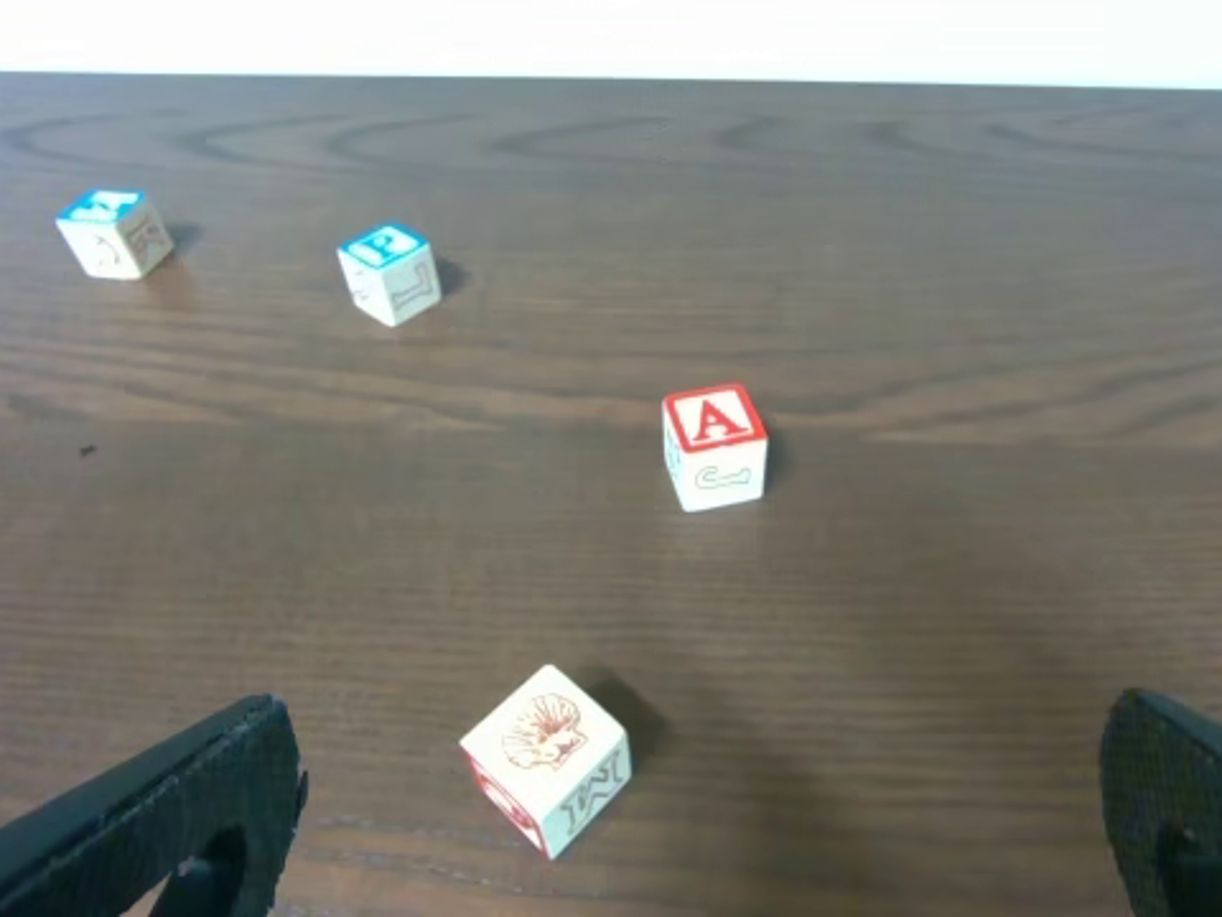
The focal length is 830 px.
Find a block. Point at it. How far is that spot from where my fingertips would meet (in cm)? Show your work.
Where the fingertips would meet: at (685, 758), depth ≈ 9.5 cm
Block: at (546, 750), depth ≈ 20.3 cm
Forward = object depth - fingertip depth = 20.3 - 9.5 = 10.8 cm
Right of the fingertips ≈ -3.4 cm
Down from the fingertips ≈ 3.8 cm
Total distance = √(forward² + right² + down²) = √(10.8² + (-3.4)² + 3.8²) = 11.9 cm
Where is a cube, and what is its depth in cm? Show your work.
Pixel: (385, 258)
Edges: (372, 232), (413, 314)
Size in the image = √((413 - 372)² + (314 - 232)²) = 92 px
Actual size ≈ 3.9 cm
Depth = focal length · actual size / size in the image = 830 · 3.9 / 92 = 35.2 cm
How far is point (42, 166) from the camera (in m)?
0.478
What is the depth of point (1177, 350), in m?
0.357
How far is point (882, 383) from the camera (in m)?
0.343
